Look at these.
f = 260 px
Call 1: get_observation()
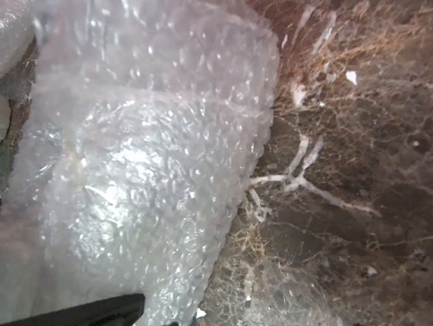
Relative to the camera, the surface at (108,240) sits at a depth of 5 inches.
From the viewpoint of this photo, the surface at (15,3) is 13 inches away.
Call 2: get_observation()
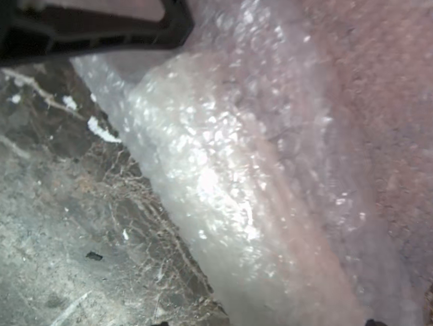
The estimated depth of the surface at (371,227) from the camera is 7 inches.
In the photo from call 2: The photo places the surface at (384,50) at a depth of 8 inches.
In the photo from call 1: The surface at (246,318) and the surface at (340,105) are 5 inches apart.
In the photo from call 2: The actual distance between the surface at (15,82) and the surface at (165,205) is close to 4 inches.
